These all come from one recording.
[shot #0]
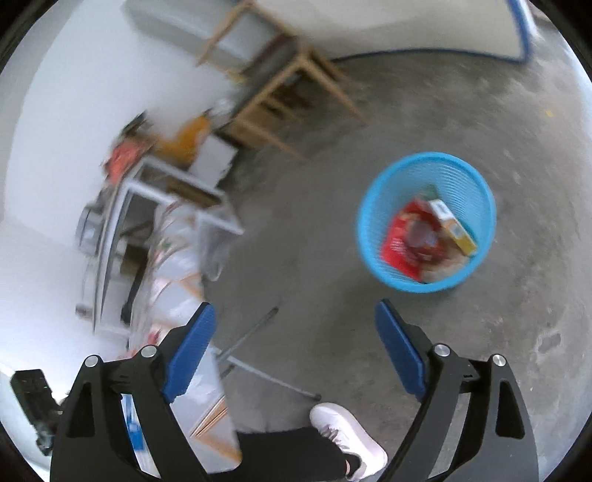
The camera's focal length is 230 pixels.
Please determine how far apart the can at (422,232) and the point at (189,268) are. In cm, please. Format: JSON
{"value_cm": 48.8}
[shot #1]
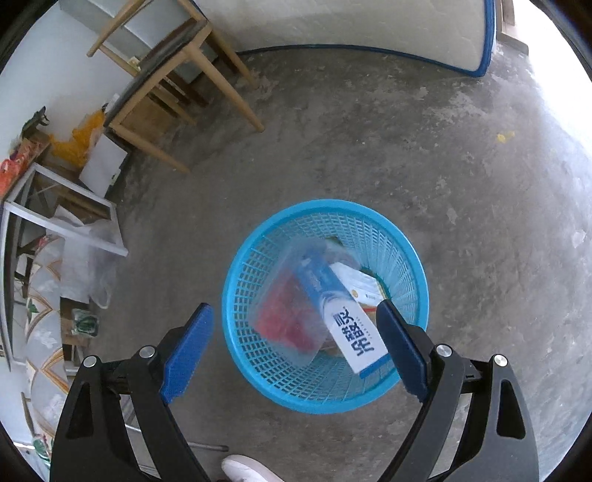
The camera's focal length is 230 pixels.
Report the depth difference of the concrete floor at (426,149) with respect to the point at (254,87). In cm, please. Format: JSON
{"value_cm": -35.1}
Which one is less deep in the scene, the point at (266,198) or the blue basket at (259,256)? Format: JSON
{"value": "blue basket at (259,256)"}
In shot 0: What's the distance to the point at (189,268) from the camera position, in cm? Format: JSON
{"value_cm": 45.8}
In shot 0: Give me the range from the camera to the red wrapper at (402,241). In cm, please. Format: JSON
{"value_cm": 42.0}
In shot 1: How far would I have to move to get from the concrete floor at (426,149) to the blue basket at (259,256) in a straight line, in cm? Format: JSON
{"value_cm": 45.0}
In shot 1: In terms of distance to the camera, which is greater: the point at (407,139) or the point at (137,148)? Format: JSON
{"value": "point at (137,148)"}
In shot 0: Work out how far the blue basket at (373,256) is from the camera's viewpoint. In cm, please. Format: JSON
{"value_cm": 38.8}
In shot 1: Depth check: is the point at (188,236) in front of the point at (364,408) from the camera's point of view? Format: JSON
{"value": false}
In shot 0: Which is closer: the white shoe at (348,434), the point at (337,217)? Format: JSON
{"value": "white shoe at (348,434)"}
